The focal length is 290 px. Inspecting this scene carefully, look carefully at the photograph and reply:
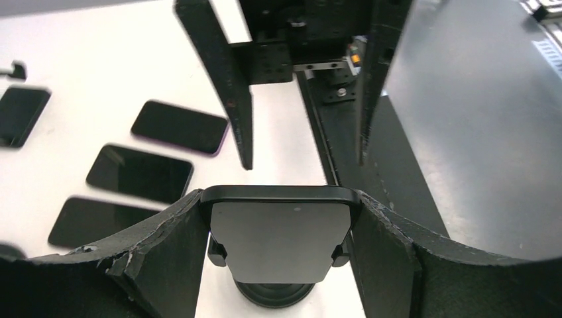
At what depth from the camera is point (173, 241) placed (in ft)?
0.313

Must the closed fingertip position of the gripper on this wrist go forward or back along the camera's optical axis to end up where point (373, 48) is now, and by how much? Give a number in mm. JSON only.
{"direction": "forward", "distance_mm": 27}

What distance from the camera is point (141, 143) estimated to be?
17.69 inches

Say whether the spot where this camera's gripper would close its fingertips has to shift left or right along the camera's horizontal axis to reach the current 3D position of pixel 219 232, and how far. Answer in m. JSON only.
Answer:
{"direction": "left", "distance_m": 0.030}

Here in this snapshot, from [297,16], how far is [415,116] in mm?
355

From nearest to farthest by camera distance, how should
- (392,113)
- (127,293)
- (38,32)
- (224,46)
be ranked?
(127,293), (224,46), (392,113), (38,32)

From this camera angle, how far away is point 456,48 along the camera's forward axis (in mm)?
551

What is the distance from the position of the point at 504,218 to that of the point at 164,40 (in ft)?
2.114

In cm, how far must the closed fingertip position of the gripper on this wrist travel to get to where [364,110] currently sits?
9.2

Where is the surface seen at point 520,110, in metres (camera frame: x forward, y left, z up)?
(0.493, -0.410, 0.089)

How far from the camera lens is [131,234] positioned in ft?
0.283

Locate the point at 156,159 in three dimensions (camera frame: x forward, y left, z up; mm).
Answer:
(432, 192, 3)

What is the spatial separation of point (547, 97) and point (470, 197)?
10.48 inches

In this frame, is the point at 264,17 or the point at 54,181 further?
the point at 54,181

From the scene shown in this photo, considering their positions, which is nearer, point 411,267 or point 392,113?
point 411,267

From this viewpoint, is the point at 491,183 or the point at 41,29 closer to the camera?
the point at 491,183

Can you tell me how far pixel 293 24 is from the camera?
0.672 feet

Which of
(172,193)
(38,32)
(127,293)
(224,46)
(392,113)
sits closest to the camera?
(127,293)

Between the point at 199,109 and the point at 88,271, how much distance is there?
447 millimetres

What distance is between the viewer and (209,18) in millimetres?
173

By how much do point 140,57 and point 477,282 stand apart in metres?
0.595

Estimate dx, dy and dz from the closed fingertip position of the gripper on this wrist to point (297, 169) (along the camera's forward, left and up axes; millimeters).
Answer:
(288, -22, 6)

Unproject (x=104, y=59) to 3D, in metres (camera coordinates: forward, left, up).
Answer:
(0.519, 0.328, 0.186)

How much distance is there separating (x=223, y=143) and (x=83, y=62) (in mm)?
314

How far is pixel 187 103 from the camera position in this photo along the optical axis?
0.481 metres

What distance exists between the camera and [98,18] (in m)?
0.563

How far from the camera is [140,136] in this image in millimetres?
448
